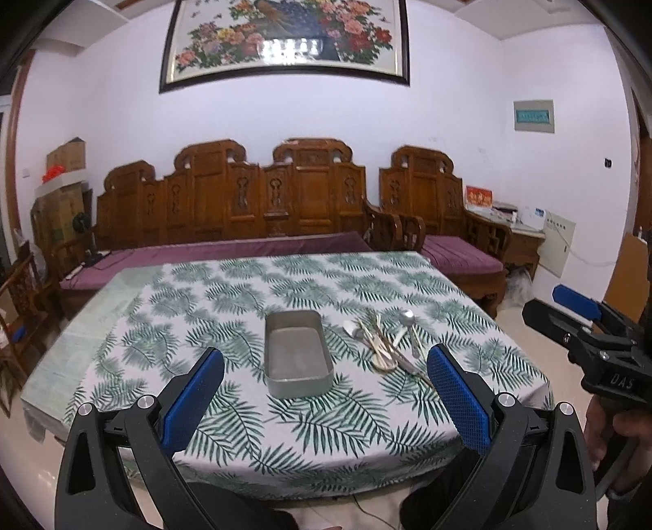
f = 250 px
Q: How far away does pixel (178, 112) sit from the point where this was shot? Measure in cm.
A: 124.8 centimeters
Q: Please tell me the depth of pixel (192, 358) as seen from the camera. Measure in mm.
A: 478 millimeters
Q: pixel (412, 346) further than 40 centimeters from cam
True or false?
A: true
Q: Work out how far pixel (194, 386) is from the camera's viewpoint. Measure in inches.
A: 3.3 inches
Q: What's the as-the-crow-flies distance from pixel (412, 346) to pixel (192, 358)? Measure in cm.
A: 50.0 centimeters
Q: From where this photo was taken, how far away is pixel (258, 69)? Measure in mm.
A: 1212 millimeters
